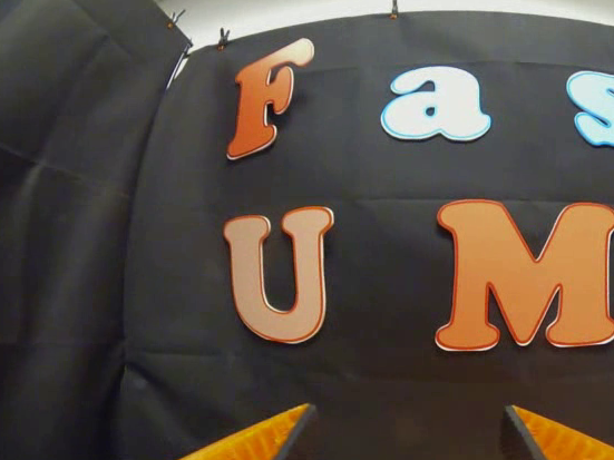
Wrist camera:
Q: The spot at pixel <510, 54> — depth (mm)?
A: 687 millimeters
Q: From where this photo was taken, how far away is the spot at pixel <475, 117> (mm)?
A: 663 millimeters
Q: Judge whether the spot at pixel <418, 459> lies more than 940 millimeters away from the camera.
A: no
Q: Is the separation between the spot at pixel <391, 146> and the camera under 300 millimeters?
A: no
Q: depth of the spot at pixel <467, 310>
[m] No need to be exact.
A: 0.58 meters
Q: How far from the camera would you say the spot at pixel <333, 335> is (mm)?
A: 663 millimeters
